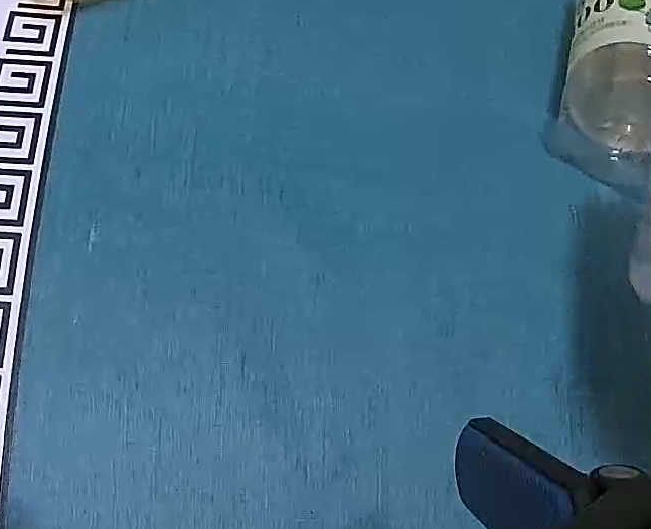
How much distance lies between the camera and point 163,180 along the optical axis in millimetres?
261

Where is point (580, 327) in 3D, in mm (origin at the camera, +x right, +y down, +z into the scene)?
(102, 25, 286)

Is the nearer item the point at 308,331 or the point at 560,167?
the point at 308,331

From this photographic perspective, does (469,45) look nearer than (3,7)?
No

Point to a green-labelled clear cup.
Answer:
(627,43)

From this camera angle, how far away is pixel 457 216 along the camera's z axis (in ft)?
0.952

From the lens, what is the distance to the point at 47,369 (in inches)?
8.78

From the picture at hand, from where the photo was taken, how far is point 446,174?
29.7 cm

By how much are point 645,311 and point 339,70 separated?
0.164m

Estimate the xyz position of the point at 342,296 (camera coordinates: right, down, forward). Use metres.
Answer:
(0.006, 0.011, 0.263)

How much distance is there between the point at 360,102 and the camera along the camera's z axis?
0.986 feet

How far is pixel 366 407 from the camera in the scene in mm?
249

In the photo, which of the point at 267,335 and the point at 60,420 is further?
the point at 267,335

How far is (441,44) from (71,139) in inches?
6.67

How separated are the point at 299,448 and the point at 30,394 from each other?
87 millimetres

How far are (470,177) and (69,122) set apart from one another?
0.158m

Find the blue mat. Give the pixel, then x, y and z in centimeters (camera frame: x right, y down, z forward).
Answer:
(311, 215), at (-0.5, -1.8, 27.2)

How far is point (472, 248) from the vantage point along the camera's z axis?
11.28 inches

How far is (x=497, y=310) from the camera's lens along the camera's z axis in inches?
10.98
